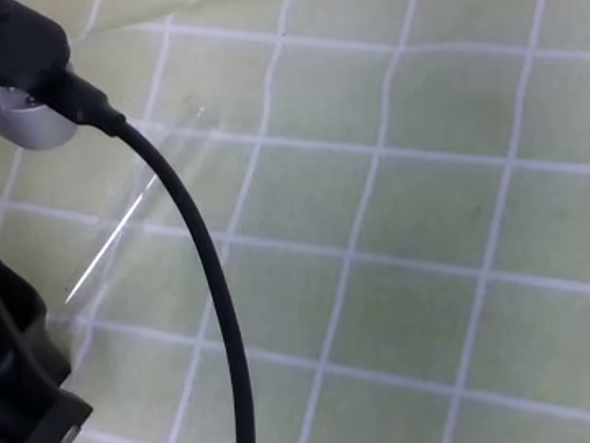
Between the surface at (x=236, y=273) and the surface at (x=251, y=166), what's the distance, in inches? Answer: 1.6 inches
How far is the surface at (x=161, y=433) from where the picture was taken, in inches? Answer: 13.2 inches
Please estimate how far the surface at (x=161, y=433) lies from the surface at (x=589, y=169). [inches] Answer: 6.5 inches
Estimate the real-world distance between the surface at (x=490, y=305) and the surface at (x=181, y=189). [inches] Answer: 4.9 inches
distance from camera to the surface at (x=251, y=166), in inches? Answer: 14.4 inches
Say the depth of the surface at (x=236, y=273). [inches] Answer: 13.8 inches
